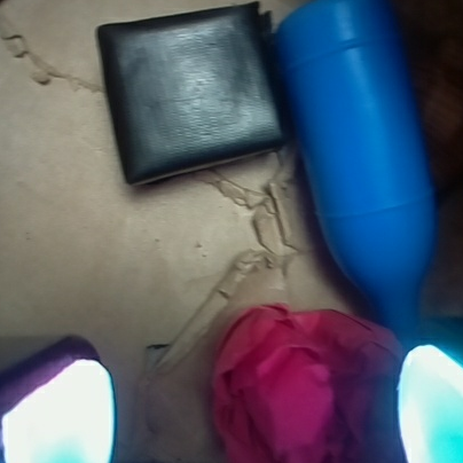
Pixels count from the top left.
The black wallet near column 190, row 87 has a width of 61 millimetres.
